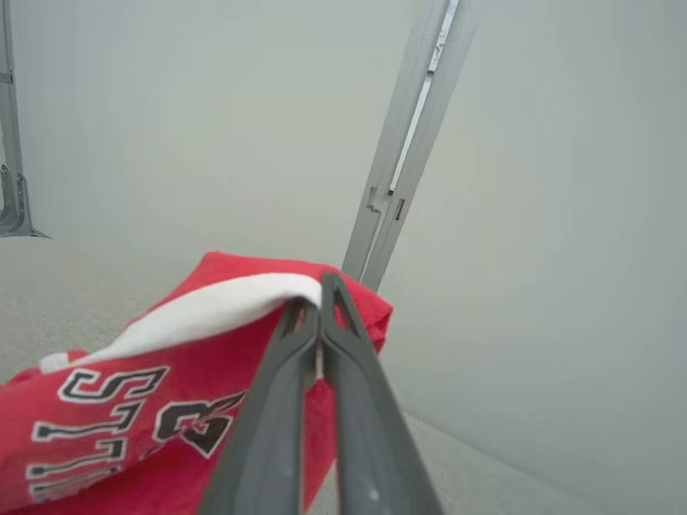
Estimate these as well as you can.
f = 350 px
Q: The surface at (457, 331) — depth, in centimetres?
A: 58.5 centimetres
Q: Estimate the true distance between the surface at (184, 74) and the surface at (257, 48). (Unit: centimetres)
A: 16.1 centimetres
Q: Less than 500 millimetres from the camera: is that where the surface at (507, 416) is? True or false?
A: false
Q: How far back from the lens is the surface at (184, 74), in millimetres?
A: 619 millimetres
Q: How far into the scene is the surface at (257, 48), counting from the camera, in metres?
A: 0.562 metres
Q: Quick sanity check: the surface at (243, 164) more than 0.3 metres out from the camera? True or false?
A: true
